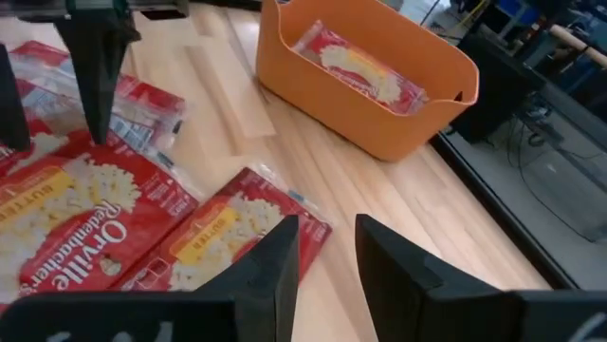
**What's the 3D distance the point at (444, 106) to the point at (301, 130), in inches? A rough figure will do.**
6

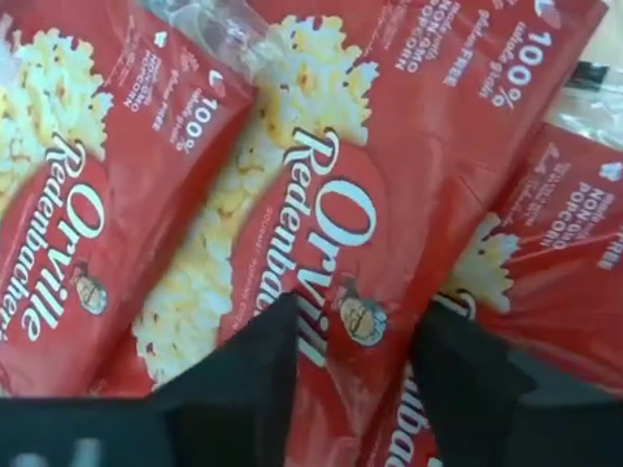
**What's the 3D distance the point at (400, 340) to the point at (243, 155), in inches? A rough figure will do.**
2

